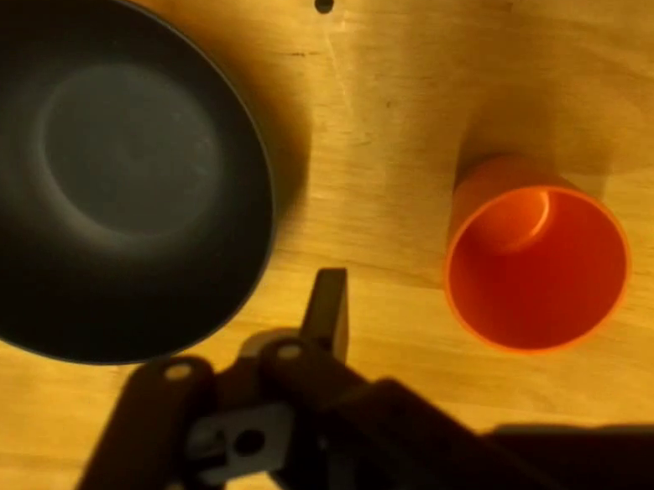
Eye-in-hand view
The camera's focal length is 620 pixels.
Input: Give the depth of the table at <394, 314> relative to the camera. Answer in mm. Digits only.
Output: 364
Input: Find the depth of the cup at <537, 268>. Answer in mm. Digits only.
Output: 311
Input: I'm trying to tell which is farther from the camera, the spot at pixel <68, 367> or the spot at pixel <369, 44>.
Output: spot at pixel <68, 367>
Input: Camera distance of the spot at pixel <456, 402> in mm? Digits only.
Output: 386
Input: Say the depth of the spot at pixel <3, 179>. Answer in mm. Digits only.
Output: 333
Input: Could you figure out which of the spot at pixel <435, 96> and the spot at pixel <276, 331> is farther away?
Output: spot at pixel <276, 331>
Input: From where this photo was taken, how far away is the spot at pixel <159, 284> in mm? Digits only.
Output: 346
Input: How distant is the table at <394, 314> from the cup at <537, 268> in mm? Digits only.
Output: 92
